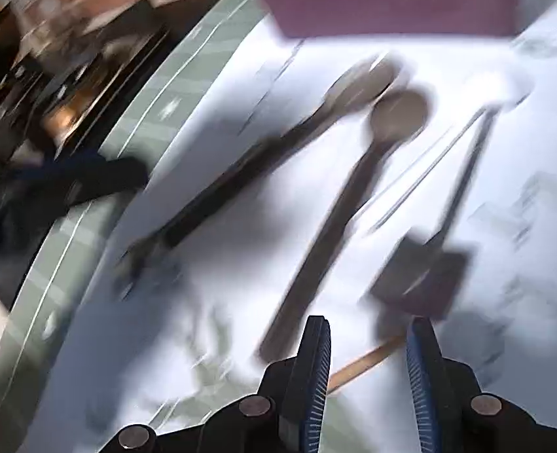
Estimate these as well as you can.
> Point (37, 268): more than 17 in from the lens or not? True or false?
False
> distance camera point (31, 278)
In inches, please. Tell me briefly.
11.1 in or so.
> I want to know how far point (88, 366) is from the camera. In inches, please. Answer in a sentence.
I'd estimate 8.3 in.
> How far away from the viewer does point (146, 220) sit in inches? Tell me briefly.
Approximately 9.7 in.
> Judging from the image, how far is point (146, 220) from point (292, 323) in inches? Tell me briefly.
roughly 5.0 in
